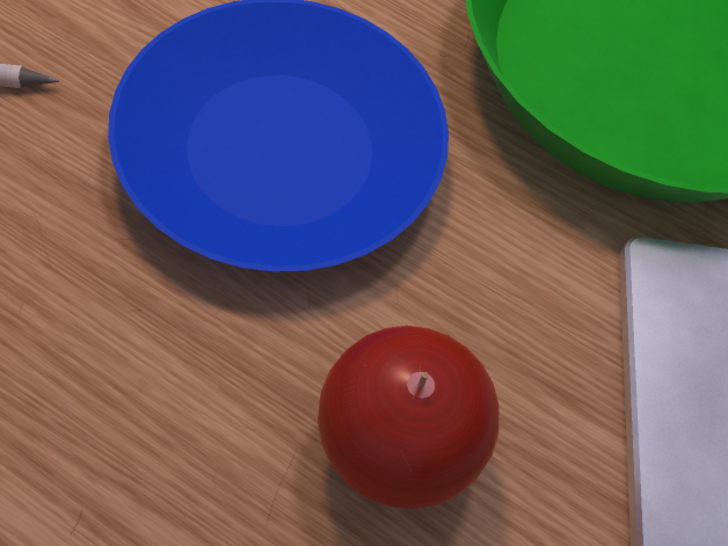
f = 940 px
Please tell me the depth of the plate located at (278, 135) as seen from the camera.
500 millimeters.
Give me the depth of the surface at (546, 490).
425 millimeters.
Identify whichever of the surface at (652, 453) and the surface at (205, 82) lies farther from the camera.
The surface at (205, 82).
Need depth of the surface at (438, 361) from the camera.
374 millimeters.
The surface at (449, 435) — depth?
363 millimeters.
